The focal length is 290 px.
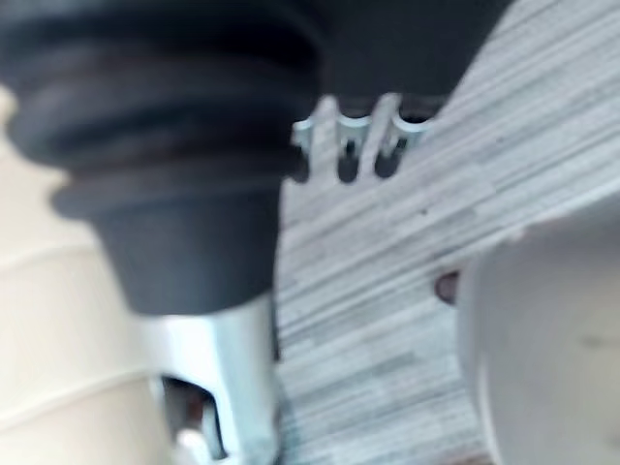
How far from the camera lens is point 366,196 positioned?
2.094 ft

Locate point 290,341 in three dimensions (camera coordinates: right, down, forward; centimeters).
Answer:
(-2.6, 21.6, 64.7)

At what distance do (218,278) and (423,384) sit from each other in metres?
0.60

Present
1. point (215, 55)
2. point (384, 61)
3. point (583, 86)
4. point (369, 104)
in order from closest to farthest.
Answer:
point (215, 55), point (384, 61), point (369, 104), point (583, 86)

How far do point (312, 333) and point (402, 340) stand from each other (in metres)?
0.18

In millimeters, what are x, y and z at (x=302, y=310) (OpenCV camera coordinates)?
(2, 147, 647)

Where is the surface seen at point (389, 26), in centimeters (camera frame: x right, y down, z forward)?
(1.6, -4.0, 5.3)

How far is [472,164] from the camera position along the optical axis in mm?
569

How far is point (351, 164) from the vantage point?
0.543 feet

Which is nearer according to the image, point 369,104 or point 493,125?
point 369,104

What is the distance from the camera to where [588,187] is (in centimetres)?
49.3

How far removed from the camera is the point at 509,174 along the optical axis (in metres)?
0.54

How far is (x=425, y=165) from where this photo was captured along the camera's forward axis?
0.60 m

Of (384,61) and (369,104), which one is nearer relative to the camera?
(384,61)

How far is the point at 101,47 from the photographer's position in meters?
0.03

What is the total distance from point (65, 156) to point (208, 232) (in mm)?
21

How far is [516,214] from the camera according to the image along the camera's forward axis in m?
0.53

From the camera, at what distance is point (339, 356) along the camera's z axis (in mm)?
597

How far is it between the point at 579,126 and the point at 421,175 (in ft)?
0.90

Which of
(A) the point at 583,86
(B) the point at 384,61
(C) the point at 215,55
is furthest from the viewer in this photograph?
(A) the point at 583,86

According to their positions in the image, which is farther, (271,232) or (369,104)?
(369,104)

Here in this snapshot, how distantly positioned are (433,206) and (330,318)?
1.011 ft

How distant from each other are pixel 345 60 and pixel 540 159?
640mm
